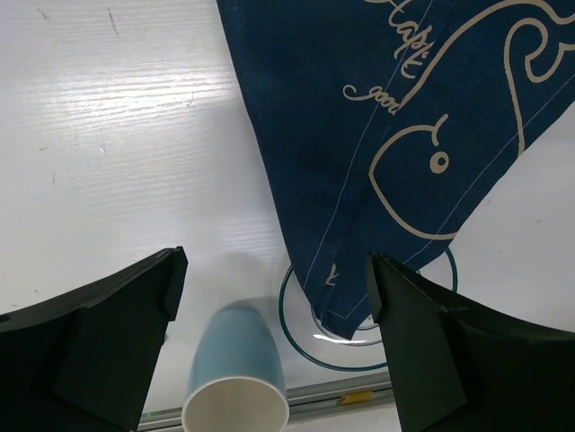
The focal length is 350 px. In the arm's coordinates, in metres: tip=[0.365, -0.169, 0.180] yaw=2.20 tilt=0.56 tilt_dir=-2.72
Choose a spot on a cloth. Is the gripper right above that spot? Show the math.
Cloth: pixel (392, 110)
Going straight down, the gripper lands at: (256, 176)
Gap right in the picture ≈ 0.115 m
Gap up in the picture ≈ 0.056 m
Picture right, in the arm's axes = (cos(yaw), sin(yaw)) = (cos(2.20), sin(2.20)) = (-0.589, 0.808)
Picture up, in the arm's axes = (-sin(yaw), cos(yaw)) = (-0.808, -0.589)
Move = gap right × picture right + gap up × picture up = 0.115 × (-0.589, 0.808) + 0.056 × (-0.808, -0.589) = (-0.113, 0.060) m
Target = tip + move = (0.365, -0.169) + (-0.113, 0.060) = (0.252, -0.109) m
Distance to move = √((-0.113)² + 0.060²) = 0.128 m
Lined up (within 0.02 m)? 0.128 ≥ 0.02, so no
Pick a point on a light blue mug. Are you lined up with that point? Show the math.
Light blue mug: pixel (236, 386)
Going straight down, the gripper lands at: (256, 176)
Gap right in the picture ≈ -0.022 m
Gap up in the picture ≈ -0.170 m
Picture right, in the arm's axes = (cos(yaw), sin(yaw)) = (cos(2.20), sin(2.20)) = (-0.589, 0.808)
Picture up, in the arm's axes = (-sin(yaw), cos(yaw)) = (-0.808, -0.589)
Move = gap right × picture right + gap up × picture up = -0.022 × (-0.589, 0.808) + (-0.170) × (-0.808, -0.589) = (0.150, 0.082) m
Target = tip + move = (0.365, -0.169) + (0.150, 0.082) = (0.515, -0.087) m
Distance to move = √(0.150² + 0.082²) = 0.171 m
Lined up (within 0.02 m)? 0.171 ≥ 0.02, so no
